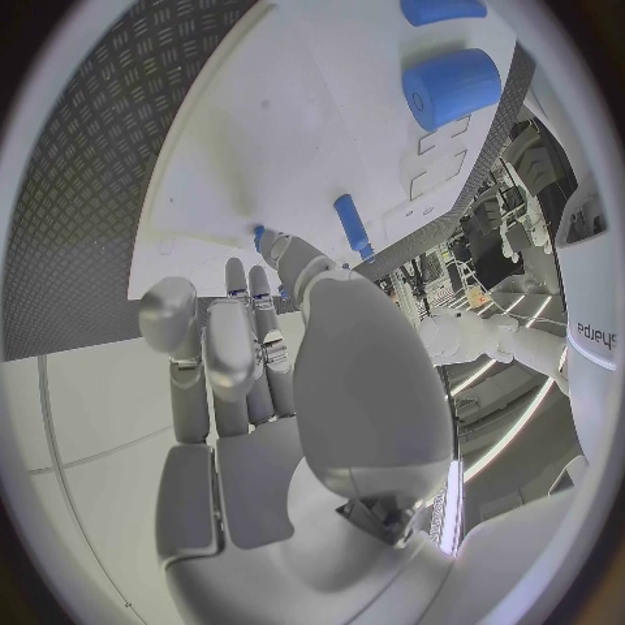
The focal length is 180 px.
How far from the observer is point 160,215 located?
0.292 feet

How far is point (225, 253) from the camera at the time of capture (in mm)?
163

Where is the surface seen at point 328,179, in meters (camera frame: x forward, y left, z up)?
(0.128, -0.019, 0.088)

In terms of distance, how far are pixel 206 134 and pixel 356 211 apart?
0.390 feet

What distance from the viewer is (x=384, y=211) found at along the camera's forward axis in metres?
0.204

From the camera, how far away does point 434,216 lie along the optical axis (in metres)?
0.280

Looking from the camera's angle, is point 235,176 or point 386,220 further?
point 386,220

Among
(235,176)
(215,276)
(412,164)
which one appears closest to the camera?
(235,176)

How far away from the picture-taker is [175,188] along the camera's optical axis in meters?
0.079

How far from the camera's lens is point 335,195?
15.1 centimetres

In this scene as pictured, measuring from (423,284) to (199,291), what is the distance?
87.7cm

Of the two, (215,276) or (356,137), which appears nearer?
(356,137)

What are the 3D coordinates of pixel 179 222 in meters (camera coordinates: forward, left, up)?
(0.103, 0.093, 0.053)

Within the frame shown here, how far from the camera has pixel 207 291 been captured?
0.701 ft

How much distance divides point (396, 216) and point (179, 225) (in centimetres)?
26.7

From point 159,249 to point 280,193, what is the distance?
10.8cm

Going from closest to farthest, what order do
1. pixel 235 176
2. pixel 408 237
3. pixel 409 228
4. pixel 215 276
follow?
pixel 235 176, pixel 215 276, pixel 409 228, pixel 408 237

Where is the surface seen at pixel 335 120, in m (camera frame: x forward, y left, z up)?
(0.083, -0.018, 0.095)

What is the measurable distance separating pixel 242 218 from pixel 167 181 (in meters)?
0.066

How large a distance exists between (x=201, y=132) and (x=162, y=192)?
4.1cm

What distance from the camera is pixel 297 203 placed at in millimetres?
143

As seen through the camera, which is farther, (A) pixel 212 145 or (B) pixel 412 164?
(B) pixel 412 164

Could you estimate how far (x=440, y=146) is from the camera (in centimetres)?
10.2
